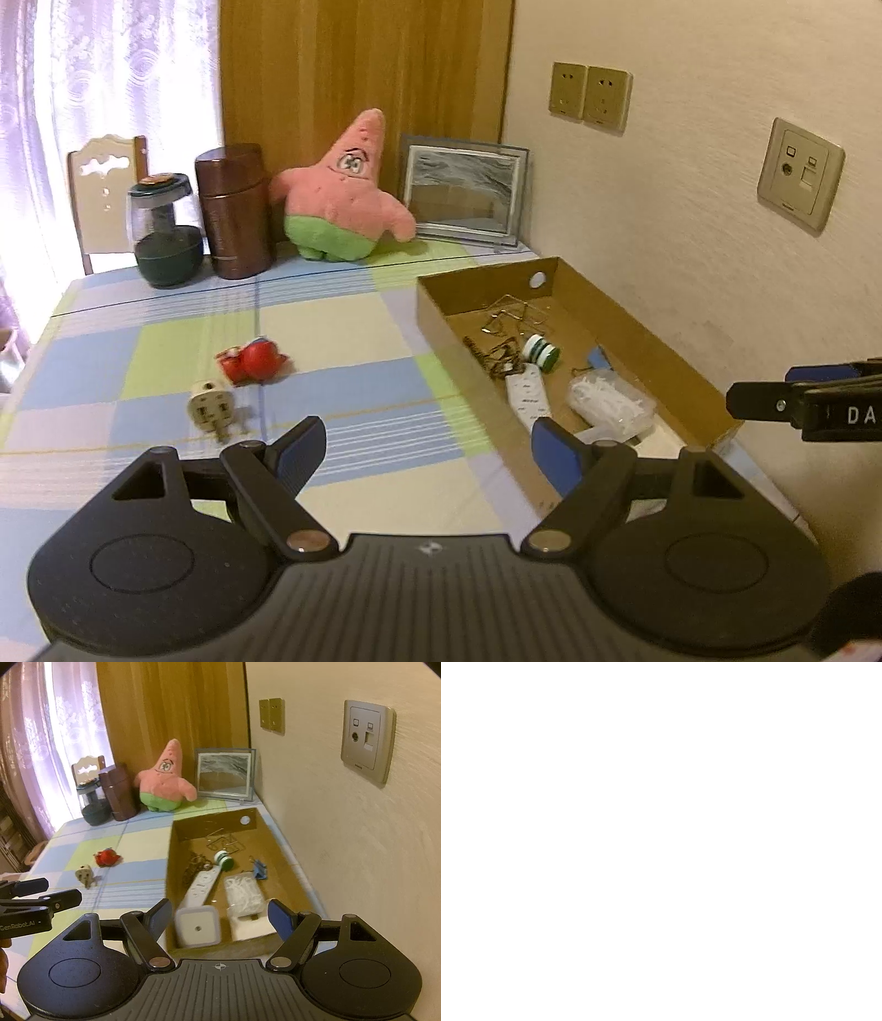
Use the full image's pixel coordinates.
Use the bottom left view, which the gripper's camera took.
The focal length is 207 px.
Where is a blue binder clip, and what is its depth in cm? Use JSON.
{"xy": [261, 870], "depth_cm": 40.9}
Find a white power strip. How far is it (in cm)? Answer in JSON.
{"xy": [201, 885], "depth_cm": 38.9}
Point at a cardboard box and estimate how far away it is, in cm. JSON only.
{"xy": [272, 851], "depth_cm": 42.8}
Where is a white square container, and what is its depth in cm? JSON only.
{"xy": [197, 929], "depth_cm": 29.3}
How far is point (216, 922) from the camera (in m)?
0.30
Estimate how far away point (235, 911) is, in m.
0.33
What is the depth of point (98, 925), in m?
0.07
